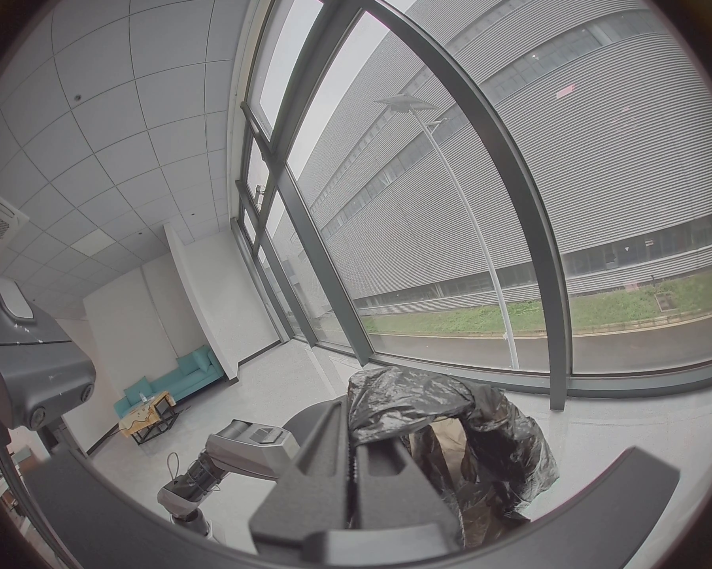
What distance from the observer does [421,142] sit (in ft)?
2.325

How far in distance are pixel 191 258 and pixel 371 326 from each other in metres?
5.465

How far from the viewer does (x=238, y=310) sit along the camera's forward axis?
4443 mm

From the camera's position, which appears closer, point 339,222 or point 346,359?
point 339,222

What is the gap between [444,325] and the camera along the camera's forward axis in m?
1.035

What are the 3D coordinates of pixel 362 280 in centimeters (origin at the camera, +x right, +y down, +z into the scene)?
(4.4, -2.5, 144.9)

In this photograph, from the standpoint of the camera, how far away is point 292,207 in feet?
5.440

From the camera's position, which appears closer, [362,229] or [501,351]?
[501,351]

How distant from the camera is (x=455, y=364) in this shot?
1.074m

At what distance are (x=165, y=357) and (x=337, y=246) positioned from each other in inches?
236.05

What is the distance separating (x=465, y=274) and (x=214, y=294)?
16.796ft

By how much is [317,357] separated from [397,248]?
2.064m

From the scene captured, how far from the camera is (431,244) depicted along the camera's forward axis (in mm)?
904

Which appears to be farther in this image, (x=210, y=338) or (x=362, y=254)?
(x=210, y=338)

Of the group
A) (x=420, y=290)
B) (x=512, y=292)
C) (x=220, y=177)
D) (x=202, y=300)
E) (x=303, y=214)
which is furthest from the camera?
(x=202, y=300)

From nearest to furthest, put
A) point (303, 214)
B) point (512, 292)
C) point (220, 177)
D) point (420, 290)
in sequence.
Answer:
1. point (512, 292)
2. point (420, 290)
3. point (303, 214)
4. point (220, 177)

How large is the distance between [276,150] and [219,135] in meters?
1.779

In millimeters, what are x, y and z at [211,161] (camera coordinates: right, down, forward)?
(-2345, -2039, 2605)

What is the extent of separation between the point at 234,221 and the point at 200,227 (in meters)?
0.887

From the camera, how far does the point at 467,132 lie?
566mm

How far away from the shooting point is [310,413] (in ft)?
2.122

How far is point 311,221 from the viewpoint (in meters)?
1.633

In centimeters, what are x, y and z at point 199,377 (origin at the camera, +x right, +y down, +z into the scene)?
(-389.1, 230.8, 403.7)
